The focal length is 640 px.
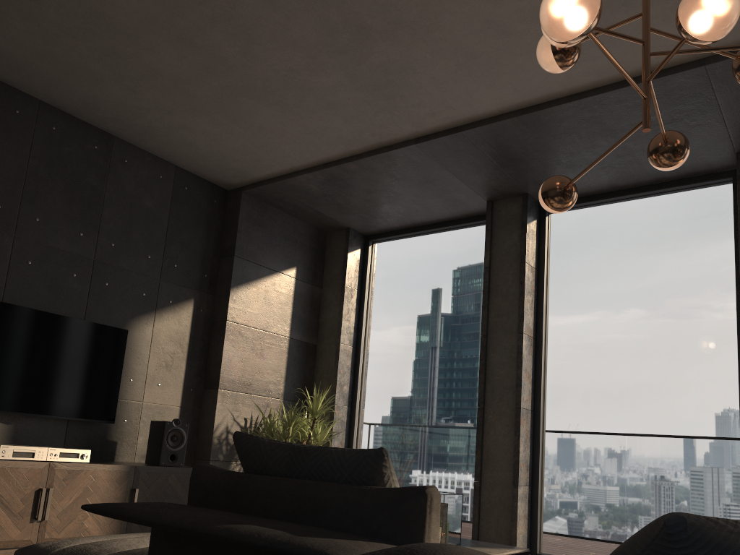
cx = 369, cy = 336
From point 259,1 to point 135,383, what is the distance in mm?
3007

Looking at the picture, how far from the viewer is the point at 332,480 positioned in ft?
4.97

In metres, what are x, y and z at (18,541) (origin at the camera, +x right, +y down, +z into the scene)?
(-2.09, 1.22, 3.79)

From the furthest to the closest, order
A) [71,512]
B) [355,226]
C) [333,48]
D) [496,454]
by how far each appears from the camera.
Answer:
[355,226] > [496,454] > [71,512] > [333,48]

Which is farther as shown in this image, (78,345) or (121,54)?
(78,345)

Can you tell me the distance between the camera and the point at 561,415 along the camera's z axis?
5132 mm

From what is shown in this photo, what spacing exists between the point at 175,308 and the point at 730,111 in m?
4.29

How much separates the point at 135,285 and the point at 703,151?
4.34 m

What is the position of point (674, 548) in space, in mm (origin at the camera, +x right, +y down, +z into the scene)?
(444, 310, 930)

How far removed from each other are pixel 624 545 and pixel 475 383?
4.62 m

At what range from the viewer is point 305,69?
13.0 ft

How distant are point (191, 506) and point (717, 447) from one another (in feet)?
13.2

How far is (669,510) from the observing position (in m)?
4.53

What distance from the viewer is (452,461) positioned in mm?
5631

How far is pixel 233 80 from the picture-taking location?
4.13m

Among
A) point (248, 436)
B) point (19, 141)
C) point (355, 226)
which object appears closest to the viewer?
point (248, 436)

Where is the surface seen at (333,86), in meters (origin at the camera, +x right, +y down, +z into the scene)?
(-0.23, -1.61, 4.11)

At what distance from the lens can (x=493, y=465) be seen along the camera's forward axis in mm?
5112

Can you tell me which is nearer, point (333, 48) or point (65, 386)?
point (333, 48)

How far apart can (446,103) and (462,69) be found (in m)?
0.39

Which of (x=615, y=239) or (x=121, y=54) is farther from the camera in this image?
(x=615, y=239)

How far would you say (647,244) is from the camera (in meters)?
4.99

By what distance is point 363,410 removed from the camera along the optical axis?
633cm
